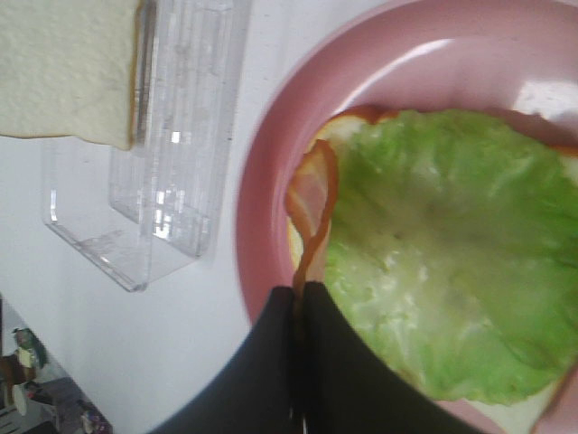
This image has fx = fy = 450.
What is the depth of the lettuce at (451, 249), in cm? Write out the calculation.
Real size ≈ 11.3 cm
Opposite edges: (451, 109), (451, 399)
Size in pixels = 399 - 109 = 290 px
Distance = focal length * real size / size in pixels = 450 * 11.3 / 290 = 17.5 cm
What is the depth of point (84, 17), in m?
0.290
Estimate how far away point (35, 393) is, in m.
0.998
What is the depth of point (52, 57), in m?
0.293
